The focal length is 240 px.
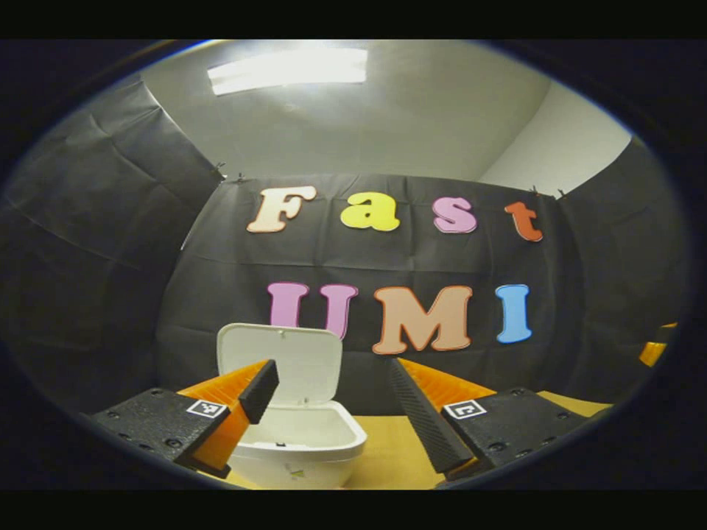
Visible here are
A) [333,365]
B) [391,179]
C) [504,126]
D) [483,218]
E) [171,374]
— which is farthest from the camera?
[504,126]

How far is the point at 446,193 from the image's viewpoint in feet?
3.151

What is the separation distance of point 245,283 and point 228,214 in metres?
0.406

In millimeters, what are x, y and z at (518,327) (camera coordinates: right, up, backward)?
(604, -251, -656)

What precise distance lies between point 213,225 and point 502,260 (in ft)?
3.979

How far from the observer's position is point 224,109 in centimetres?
144.3

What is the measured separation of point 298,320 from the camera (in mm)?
748

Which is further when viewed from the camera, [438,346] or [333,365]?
[438,346]

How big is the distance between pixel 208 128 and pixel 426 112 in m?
2.150

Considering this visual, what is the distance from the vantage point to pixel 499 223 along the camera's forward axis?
0.842 metres

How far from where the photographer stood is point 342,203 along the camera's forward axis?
96.7cm

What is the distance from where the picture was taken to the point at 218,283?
2.548 feet

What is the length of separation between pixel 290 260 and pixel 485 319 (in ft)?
2.456

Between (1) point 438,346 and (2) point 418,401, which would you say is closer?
(2) point 418,401

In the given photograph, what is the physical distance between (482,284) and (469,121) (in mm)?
1837

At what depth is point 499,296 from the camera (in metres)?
0.713

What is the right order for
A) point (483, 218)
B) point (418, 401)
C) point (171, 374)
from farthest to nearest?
1. point (483, 218)
2. point (171, 374)
3. point (418, 401)

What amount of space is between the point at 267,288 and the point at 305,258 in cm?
18.9

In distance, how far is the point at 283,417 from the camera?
28.4 centimetres

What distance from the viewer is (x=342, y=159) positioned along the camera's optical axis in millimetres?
2308

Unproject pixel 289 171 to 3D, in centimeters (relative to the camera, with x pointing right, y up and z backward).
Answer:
(-70.1, 120.5, -234.5)

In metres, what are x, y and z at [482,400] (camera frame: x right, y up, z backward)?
(0.056, -0.064, -0.070)

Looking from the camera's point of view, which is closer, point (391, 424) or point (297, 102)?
point (391, 424)
